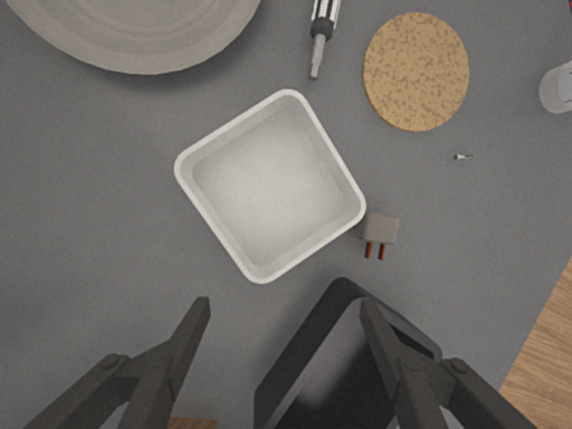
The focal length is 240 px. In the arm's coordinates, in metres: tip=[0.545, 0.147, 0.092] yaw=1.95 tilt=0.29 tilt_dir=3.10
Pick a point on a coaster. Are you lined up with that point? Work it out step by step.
Coaster: at (415, 72)
Spot straight below the gripper: (271, 252)
Error right in the image ~ 0.129 m
Error up in the image ~ 0.164 m
Image right, in the arm's axes = (cos(yaw), sin(yaw)) = (cos(1.95), sin(1.95)) = (-0.370, 0.929)
Image up, in the arm's axes = (-sin(yaw), cos(yaw)) = (-0.929, -0.370)
Move = error right * image right + error up * image up = 0.129 * (-0.370, 0.929) + 0.164 * (-0.929, -0.370) = (-0.200, 0.059) m
New position = tip + move = (0.545, 0.147) + (-0.200, 0.059) = (0.345, 0.206) m
Length of the move = sqrt((-0.200)**2 + 0.059**2) = 0.209 m
Lined up (within 0.02 m)? 0.209 >= 0.02, so no
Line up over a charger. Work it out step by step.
Charger: at (377, 231)
Spot straight below the gripper: (271, 252)
Error right in the image ~ 0.087 m
Error up in the image ~ 0.022 m
Image right, in the arm's axes = (cos(yaw), sin(yaw)) = (cos(1.95), sin(1.95)) = (-0.370, 0.929)
Image up, in the arm's axes = (-sin(yaw), cos(yaw)) = (-0.929, -0.370)
Move = error right * image right + error up * image up = 0.087 * (-0.370, 0.929) + 0.022 * (-0.929, -0.370) = (-0.053, 0.073) m
New position = tip + move = (0.545, 0.147) + (-0.053, 0.073) = (0.492, 0.220) m
Length of the move = sqrt((-0.053)**2 + 0.073**2) = 0.090 m
Already lined up (within 0.02 m)? 0.090 >= 0.02, so no
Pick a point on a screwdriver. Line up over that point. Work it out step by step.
Screwdriver: at (321, 32)
Spot straight below the gripper: (271, 252)
Error right in the image ~ 0.038 m
Error up in the image ~ 0.182 m
Image right, in the arm's axes = (cos(yaw), sin(yaw)) = (cos(1.95), sin(1.95)) = (-0.370, 0.929)
Image up, in the arm's axes = (-sin(yaw), cos(yaw)) = (-0.929, -0.370)
Move = error right * image right + error up * image up = 0.038 * (-0.370, 0.929) + 0.182 * (-0.929, -0.370) = (-0.183, -0.032) m
New position = tip + move = (0.545, 0.147) + (-0.183, -0.032) = (0.362, 0.115) m
Length of the move = sqrt((-0.183)**2 + (-0.032)**2) = 0.186 m
Already lined up (within 0.02 m)? 0.186 >= 0.02, so no
